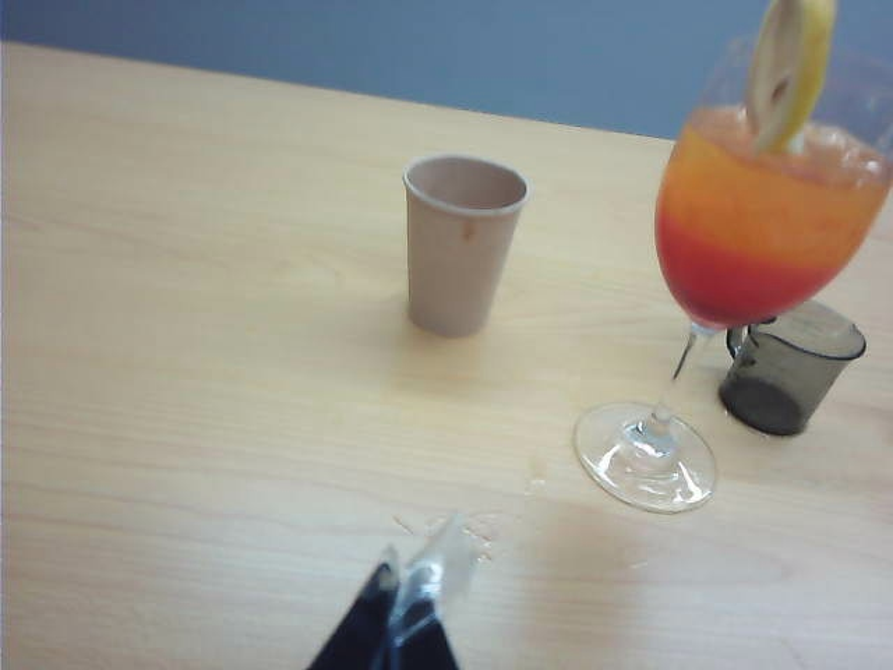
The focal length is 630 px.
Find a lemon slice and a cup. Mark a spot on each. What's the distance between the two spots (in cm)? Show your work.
Lemon slice: pixel (786, 77), depth ≈ 19.3 cm
Cup: pixel (491, 191), depth ≈ 38.7 cm
Gap in the image plane ≈ 8.0 cm
Depth gap = 38.7 - 19.3 = 19.4 cm
Total distance = √(gap in the image plane² + depth gap²) = √(8.0² + 19.4²) = 21.0 cm
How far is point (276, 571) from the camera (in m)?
0.254
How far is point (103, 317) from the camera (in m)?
0.365
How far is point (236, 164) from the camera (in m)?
0.546
